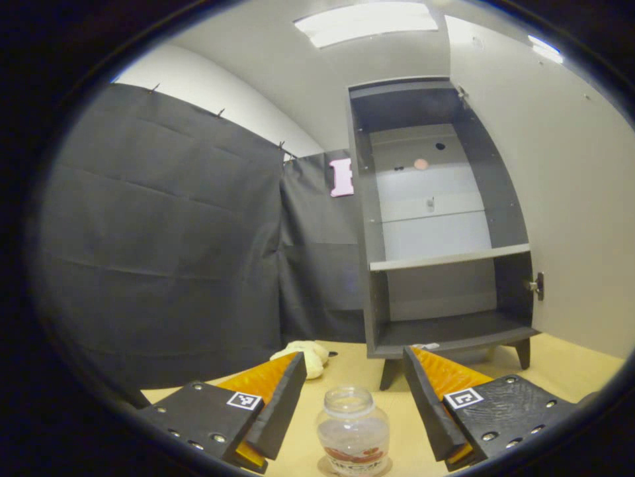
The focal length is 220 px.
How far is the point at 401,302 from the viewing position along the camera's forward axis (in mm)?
702

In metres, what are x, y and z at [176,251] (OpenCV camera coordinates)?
(-0.644, 0.061, 0.803)

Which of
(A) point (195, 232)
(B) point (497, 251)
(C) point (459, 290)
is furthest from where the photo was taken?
(A) point (195, 232)

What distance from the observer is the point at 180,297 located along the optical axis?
2.466 ft

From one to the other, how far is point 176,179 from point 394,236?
3.532 feet

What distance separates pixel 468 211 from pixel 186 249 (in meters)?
1.187

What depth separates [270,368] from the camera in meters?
0.126

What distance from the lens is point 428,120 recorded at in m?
0.703

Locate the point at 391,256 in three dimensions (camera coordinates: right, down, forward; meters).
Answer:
(0.260, 0.071, 0.712)

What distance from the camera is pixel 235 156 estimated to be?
4.127ft

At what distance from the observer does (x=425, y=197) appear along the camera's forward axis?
2.262 feet

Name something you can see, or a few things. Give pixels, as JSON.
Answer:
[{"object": "coaster", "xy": [328, 468]}, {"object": "bottle", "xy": [352, 430]}, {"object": "cabinet", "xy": [440, 265]}, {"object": "table", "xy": [573, 371]}]

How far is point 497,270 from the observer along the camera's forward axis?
553 millimetres

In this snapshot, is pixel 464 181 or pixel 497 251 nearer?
pixel 497 251

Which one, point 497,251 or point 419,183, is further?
point 419,183

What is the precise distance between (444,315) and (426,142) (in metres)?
0.789

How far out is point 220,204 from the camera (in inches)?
42.51

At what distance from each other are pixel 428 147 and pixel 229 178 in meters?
1.094
